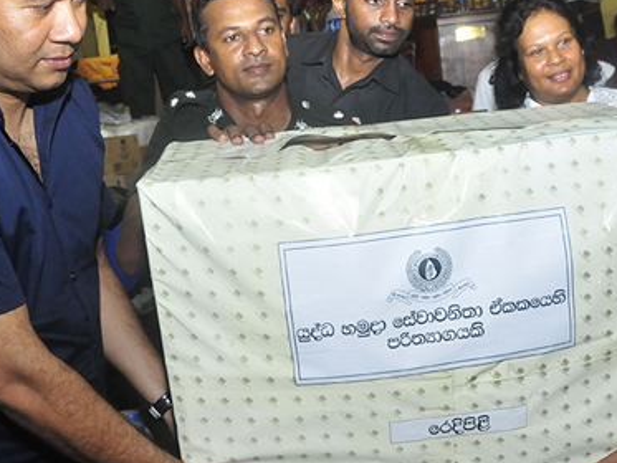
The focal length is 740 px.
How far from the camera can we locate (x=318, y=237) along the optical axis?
1116 mm

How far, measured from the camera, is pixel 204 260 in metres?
1.15

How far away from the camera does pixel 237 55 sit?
2064 millimetres

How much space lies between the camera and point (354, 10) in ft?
8.16

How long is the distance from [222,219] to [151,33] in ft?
18.2

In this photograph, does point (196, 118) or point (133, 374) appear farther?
point (196, 118)

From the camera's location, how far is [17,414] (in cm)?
117

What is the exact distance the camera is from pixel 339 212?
1.11 m

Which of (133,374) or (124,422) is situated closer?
(124,422)

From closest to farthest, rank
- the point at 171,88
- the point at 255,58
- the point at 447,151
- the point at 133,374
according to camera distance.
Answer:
1. the point at 447,151
2. the point at 133,374
3. the point at 255,58
4. the point at 171,88

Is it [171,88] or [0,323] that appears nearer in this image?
[0,323]

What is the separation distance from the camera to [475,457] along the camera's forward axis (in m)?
1.21

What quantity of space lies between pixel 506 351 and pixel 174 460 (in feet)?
1.85

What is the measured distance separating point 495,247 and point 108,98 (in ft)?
19.9

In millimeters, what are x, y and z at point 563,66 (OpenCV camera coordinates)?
(730, -471, 2047)

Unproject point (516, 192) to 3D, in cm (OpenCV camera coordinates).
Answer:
(32, -6, 110)

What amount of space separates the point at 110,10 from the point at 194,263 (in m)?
6.11

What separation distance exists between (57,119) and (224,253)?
18.6 inches

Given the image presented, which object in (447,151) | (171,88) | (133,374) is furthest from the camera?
(171,88)

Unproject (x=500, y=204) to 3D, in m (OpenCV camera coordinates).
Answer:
(0.29, -0.04, 1.10)

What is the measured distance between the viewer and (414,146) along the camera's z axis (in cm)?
115

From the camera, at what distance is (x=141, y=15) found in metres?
6.27

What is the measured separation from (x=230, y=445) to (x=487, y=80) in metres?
1.87
